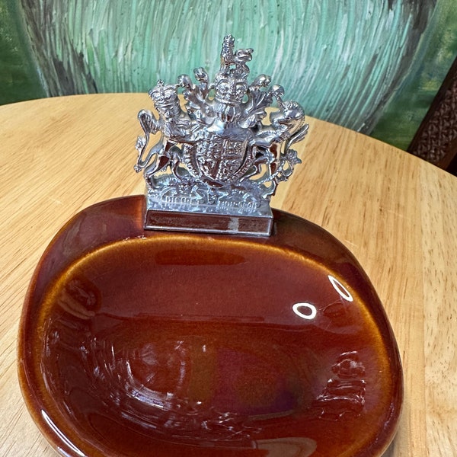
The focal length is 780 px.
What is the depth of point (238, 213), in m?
0.243
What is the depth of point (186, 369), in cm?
23.2
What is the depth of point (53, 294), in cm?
22.0
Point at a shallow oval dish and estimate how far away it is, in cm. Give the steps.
Location: (204, 342)
Edge pixels: (21, 324), (399, 363)
Apparent size = √((399 - 21)² + (363 - 324)²) = 380 px
Actual size ≈ 11.2 cm
Depth = focal length · actual size / apparent size = 780 · 11.2 / 380 = 23.0 cm
